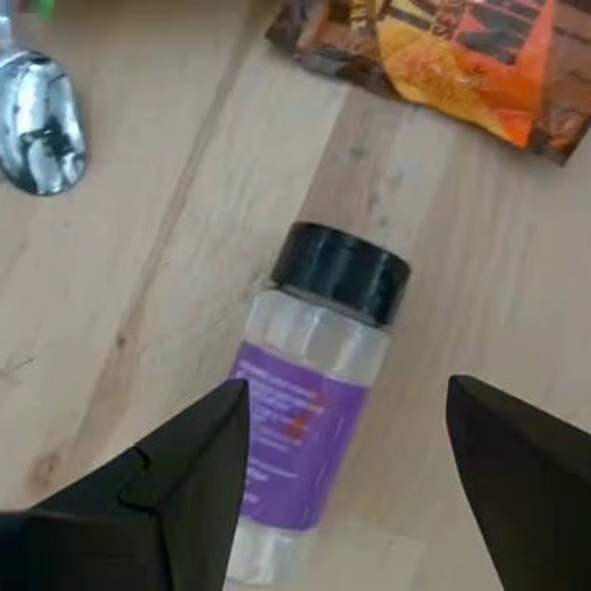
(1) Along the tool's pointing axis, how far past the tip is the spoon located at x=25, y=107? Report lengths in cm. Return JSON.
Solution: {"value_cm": 10.8}
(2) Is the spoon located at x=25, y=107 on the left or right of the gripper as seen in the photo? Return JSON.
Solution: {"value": "left"}
